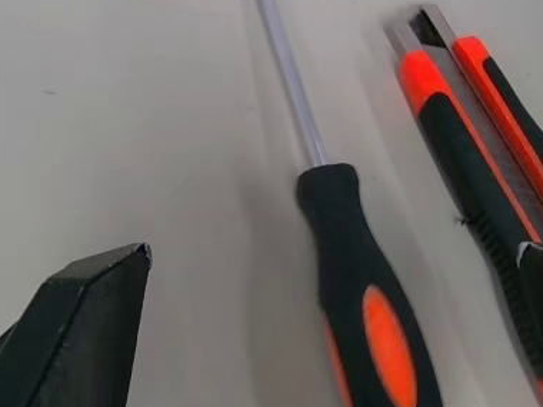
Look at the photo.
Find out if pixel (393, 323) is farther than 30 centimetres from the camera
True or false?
false
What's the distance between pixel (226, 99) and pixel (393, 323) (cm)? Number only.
8.9
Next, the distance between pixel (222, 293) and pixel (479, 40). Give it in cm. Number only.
12.0
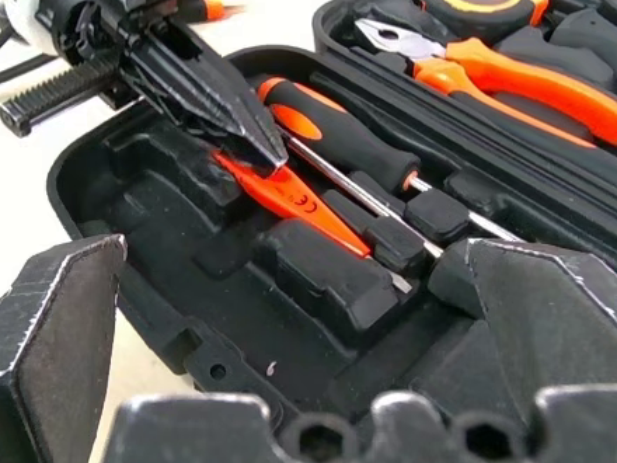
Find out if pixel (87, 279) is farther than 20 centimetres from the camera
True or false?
false
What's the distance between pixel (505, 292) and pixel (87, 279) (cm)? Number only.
6.6
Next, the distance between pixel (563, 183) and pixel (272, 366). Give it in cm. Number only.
12.8
